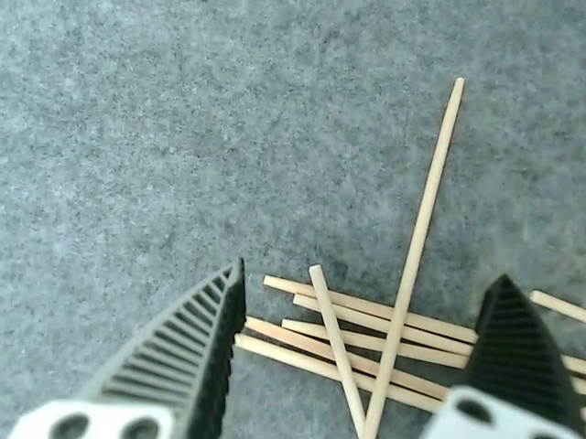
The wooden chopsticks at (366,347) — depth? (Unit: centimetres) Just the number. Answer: 17.0
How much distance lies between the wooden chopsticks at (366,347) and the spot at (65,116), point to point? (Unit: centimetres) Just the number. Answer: 15.6
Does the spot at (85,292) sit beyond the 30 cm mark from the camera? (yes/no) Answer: no
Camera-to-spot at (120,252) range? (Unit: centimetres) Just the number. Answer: 17.2
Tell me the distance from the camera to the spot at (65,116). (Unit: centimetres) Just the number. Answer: 17.3
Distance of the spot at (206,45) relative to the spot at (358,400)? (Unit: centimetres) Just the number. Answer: 15.8
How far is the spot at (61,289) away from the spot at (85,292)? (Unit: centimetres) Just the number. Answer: 0.9
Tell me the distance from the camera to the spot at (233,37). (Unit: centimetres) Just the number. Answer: 17.9
